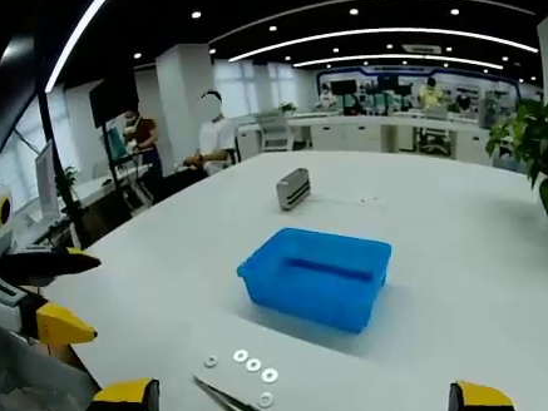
Would you say the point at (168, 156) is behind the point at (115, 366), depth-wise, from the camera's view?
[A] No
[B] Yes
Answer: B
Depth estimate for the point at (205, 311), please.
[A] 331 mm
[B] 109 mm
[C] 190 mm
[D] 62 mm
Answer: A
Who's closer to the camera, the point at (472, 73) or the point at (482, 340)?
[A] the point at (482, 340)
[B] the point at (472, 73)
Answer: A
